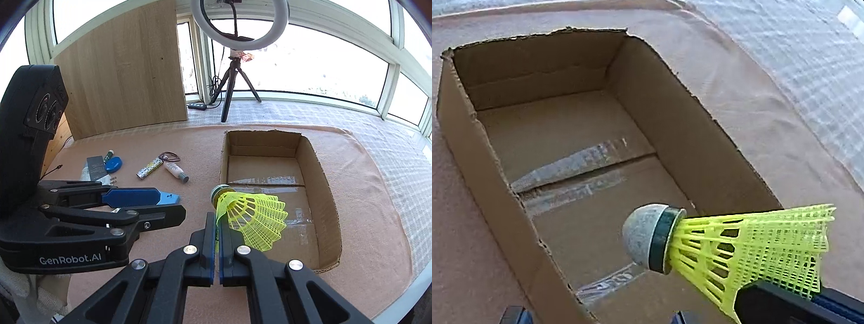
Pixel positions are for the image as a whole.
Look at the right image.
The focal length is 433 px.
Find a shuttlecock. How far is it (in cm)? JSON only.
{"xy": [740, 252], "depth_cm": 13.6}
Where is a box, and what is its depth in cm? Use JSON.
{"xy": [487, 163], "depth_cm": 22.3}
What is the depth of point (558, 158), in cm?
31.6
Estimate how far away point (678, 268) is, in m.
0.154
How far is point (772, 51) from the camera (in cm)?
60.7
